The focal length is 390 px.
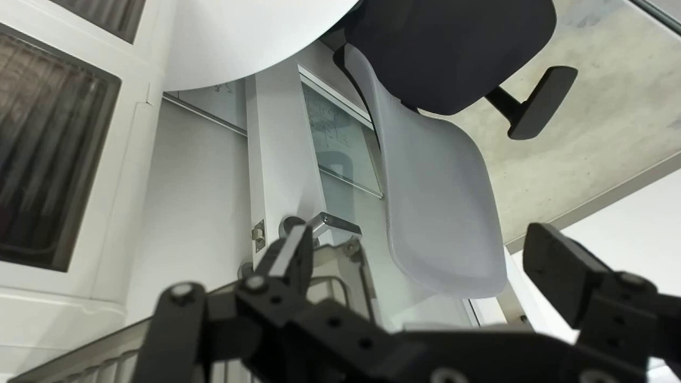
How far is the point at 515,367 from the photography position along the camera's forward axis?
0.281 feet

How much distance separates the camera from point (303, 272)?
0.439ft

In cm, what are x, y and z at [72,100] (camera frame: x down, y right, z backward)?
(-7.2, -21.1, -31.2)

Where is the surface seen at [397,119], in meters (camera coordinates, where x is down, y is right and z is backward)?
(-0.155, 0.122, -0.847)

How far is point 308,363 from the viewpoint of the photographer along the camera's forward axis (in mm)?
98

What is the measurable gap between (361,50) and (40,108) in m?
0.65

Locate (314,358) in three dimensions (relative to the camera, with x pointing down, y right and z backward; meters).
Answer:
(0.040, -0.006, -0.094)

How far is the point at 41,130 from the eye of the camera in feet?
0.92

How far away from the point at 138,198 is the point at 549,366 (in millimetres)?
302

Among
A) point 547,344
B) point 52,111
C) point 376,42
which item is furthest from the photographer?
point 376,42

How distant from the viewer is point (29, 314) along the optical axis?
215 mm

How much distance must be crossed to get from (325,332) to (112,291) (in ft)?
0.73

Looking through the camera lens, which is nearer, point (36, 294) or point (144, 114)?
point (36, 294)

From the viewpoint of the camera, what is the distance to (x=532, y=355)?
0.294 ft

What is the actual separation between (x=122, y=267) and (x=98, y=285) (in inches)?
0.84

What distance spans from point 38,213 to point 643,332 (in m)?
0.30

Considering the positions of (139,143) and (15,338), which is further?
(139,143)

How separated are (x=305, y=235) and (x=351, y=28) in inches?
30.00

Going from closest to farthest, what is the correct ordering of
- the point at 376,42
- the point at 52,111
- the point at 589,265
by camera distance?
the point at 589,265 → the point at 52,111 → the point at 376,42

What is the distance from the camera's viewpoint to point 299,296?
10.8cm

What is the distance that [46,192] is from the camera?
260 millimetres

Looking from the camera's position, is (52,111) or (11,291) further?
(52,111)

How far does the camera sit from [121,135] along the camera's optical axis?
325mm
